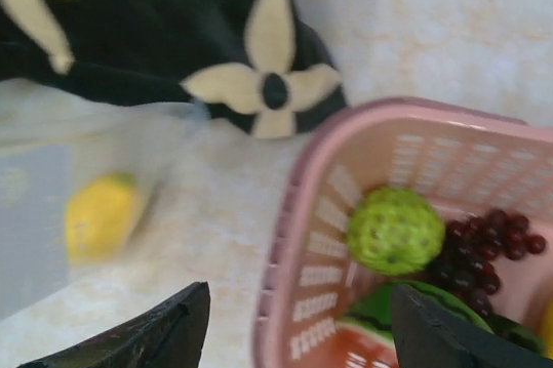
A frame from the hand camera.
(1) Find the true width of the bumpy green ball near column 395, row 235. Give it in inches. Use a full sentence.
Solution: The estimated width of the bumpy green ball near column 395, row 235 is 2.9 in.
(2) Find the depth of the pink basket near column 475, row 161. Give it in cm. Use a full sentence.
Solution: From where the picture was taken, the pink basket near column 475, row 161 is about 25.7 cm away.
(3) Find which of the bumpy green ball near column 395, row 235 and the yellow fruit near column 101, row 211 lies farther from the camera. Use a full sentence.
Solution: When the bumpy green ball near column 395, row 235 and the yellow fruit near column 101, row 211 are compared by camera distance, the farther is the yellow fruit.
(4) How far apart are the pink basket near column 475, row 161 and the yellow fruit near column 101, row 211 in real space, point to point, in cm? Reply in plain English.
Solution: Straight-line distance, the pink basket near column 475, row 161 to the yellow fruit near column 101, row 211: 30.7 cm.
